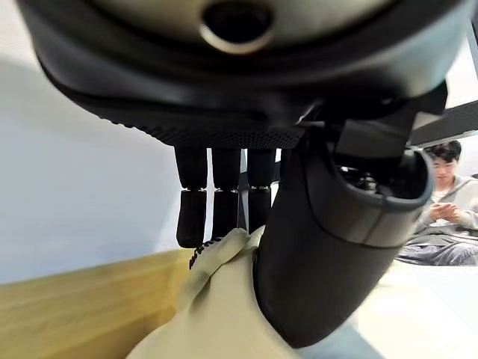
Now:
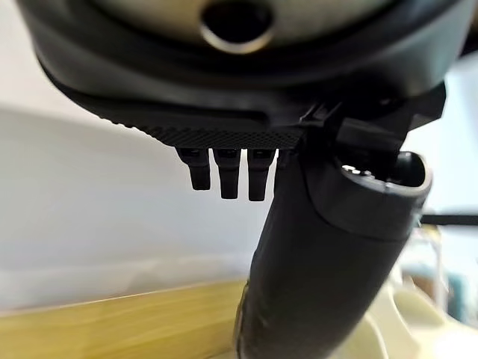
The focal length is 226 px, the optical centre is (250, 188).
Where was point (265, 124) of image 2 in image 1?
on the gripper
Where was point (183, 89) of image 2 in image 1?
on the gripper
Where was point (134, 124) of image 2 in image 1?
on the gripper
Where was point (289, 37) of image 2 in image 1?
on the gripper
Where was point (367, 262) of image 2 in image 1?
on the gripper
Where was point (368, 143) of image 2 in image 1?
on the gripper
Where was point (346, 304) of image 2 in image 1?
on the gripper
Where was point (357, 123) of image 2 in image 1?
on the gripper
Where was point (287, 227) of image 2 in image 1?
on the gripper
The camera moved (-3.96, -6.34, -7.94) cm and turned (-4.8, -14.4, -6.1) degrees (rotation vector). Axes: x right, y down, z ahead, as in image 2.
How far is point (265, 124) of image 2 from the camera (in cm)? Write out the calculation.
Match in image 1: it moves with the camera, so can't triangulate
Depth ≈ 6.5 cm
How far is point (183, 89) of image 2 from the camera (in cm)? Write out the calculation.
Match in image 1: it moves with the camera, so can't triangulate
Depth ≈ 5.3 cm
